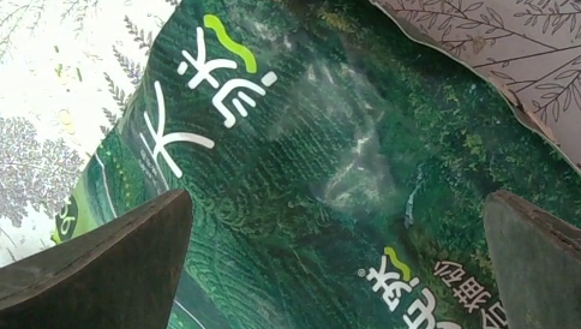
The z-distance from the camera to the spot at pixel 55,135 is 0.336 metres.
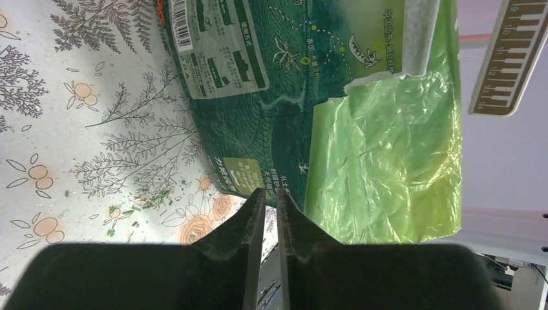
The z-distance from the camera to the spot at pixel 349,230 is 0.168 metres.
